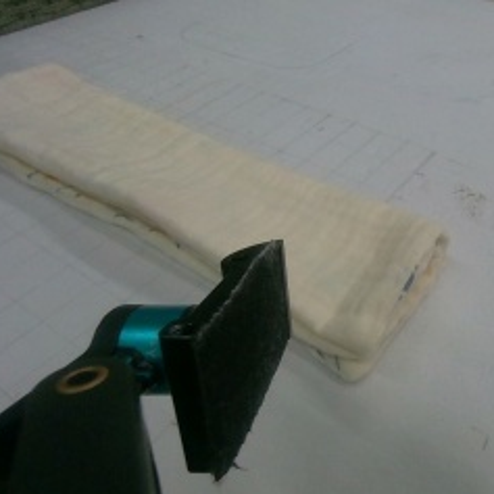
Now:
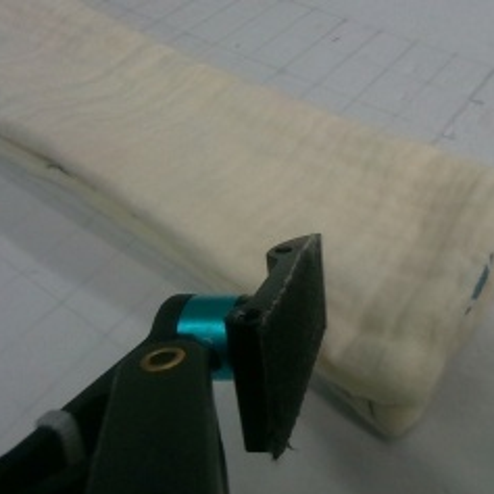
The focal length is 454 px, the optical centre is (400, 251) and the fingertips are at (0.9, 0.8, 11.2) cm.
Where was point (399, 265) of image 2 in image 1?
[361, 276]
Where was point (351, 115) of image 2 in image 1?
[330, 182]
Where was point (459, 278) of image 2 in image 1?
[396, 279]
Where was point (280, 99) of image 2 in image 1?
[283, 171]
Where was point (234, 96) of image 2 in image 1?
[251, 169]
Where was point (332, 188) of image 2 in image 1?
[318, 230]
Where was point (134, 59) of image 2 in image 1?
[180, 143]
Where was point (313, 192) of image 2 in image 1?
[306, 232]
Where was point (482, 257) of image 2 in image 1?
[410, 267]
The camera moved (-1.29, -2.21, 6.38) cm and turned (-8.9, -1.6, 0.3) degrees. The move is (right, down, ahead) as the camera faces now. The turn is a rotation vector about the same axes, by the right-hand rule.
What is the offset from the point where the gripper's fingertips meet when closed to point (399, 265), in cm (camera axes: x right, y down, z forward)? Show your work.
Same point in image 1: (361, 276)
Lens distortion: small
Corrected for the turn = (361, 276) rotated by (8.9, 1.6, -0.3) degrees = (374, 205)
Shift in y = 205 - 265 = -60 px
Pixels from centre = 205 - 251 = -46 px
Depth = (focal length · move down - pixels from centre · move ahead) / shift = (454 · (-2.21) - (-46) · 6.38) / (-60) = (-1003.34 - (-293.48)) / (-60) = -709.86 / (-60) = 11.8 cm
Right of the camera = (x - centre x) · depth / focal length = (399 - 400) · 11.8 / 454 = 0.0 cm
Down from the camera = (y - centre y) · depth / focal length = (265 - 251) · 11.8 / 454 = 0.4 cm
From the fingertips = (right, down, depth) - fingertips = (0.0, 0.4, 11.8) - (0.9, 0.8, 11.2) = (-0.9, -0.4, 0.6) cm
Between the fingers? maybe
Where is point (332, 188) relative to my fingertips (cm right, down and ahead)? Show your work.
Same point in image 1: (318, 230)
Lens distortion: small
Corrected for the turn = (318, 230) rotated by (8.9, 1.6, -0.3) degrees = (329, 159)
Shift in y = 159 - 188 = -29 px
Pixels from centre = 159 - 251 = -92 px
Depth = (focal length · move down - pixels from centre · move ahead) / shift = (454 · (-2.21) - (-92) · 6.38) / (-29) = (-1003.34 - (-586.96)) / (-29) = -416.38 / (-29) = 14.4 cm
Right of the camera = (x - centre x) · depth / focal length = (332 - 400) · 14.4 / 454 = -2.2 cm
Down from the camera = (y - centre y) · depth / focal length = (188 - 251) · 14.4 / 454 = -2.0 cm
From the fingertips = (right, down, depth) - fingertips = (-2.2, -2.0, 14.4) - (0.9, 0.8, 11.2) = (-3.1, -2.8, 3.2) cm
Between the fingers? no
